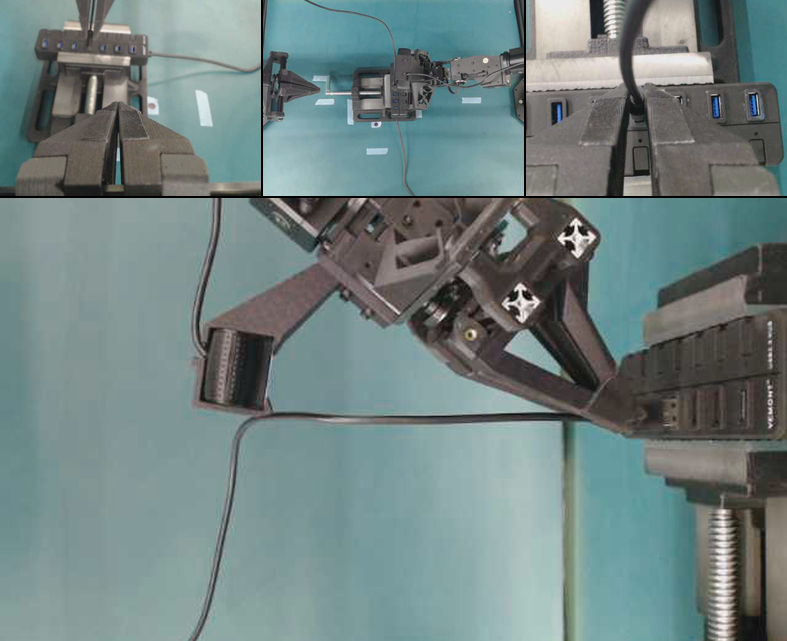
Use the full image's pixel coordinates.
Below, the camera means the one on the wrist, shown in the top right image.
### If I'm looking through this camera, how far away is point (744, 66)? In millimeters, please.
Estimated at 256 mm.

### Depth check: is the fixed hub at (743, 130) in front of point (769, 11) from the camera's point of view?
yes

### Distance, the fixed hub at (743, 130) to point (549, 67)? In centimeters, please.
Just about 10.7 cm.

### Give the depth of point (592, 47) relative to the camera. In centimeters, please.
Depth: 19.5 cm.

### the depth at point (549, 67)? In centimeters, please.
Point (549, 67) sits about 18.6 cm away.

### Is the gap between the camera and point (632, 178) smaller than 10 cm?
no

